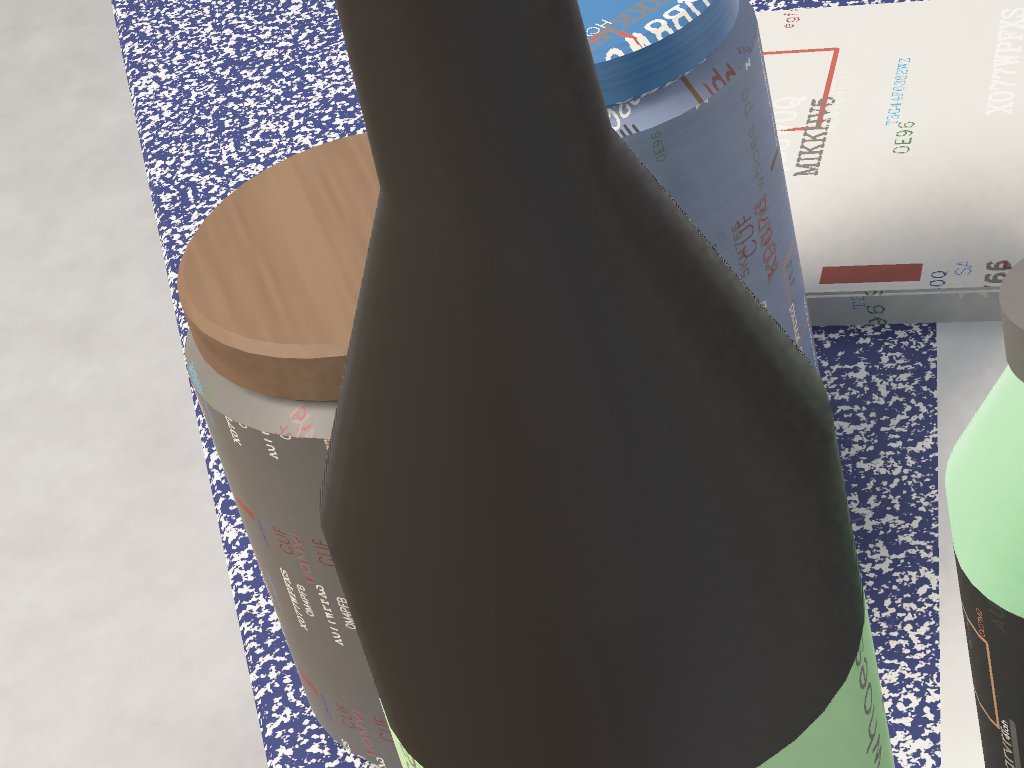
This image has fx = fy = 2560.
Query: does the surface at (765, 120) sit further than 90 centimetres away from the lens
Result: no
Query: From this vantage point, how far off is the surface at (312, 594)? A rough figure will do.
Result: 56 centimetres
Query: Compared with the surface at (163, 386), is the surface at (413, 724) farther from the camera?
Result: no
Query: Roughly how far is the surface at (765, 120) from the surface at (325, 456) in the actual scene? A rough figure will do.
Result: 14 centimetres
Query: How far off is the surface at (523, 202) from whoever took this picture? A rough figure will do.
Result: 33 centimetres
Query: What's the camera depth reading for the surface at (325, 456)? A rough figure will do.
Result: 52 centimetres
